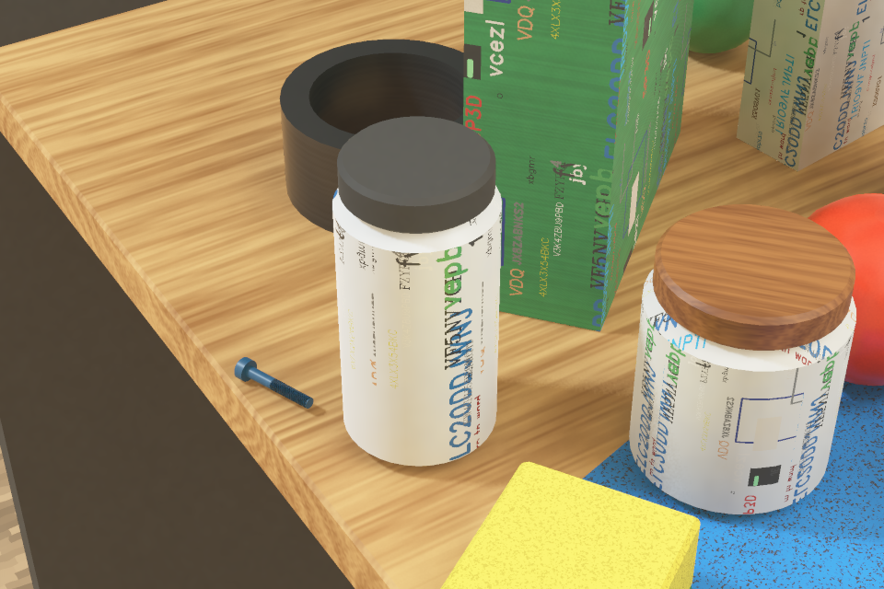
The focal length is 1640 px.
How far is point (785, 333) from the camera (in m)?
0.557
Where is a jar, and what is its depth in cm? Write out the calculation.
Location: (418, 289)
Opposite edges: (417, 116), (417, 466)
Span in pixels = 466 - 116 = 350 px
True span: about 13.4 cm
Distance from the camera = focal length * true span / span in pixels = 1640 * 13.4 / 350 = 62.8 cm
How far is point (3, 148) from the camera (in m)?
1.014
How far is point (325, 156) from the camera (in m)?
0.732
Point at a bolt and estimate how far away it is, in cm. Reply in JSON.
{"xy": [251, 372], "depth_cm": 67.0}
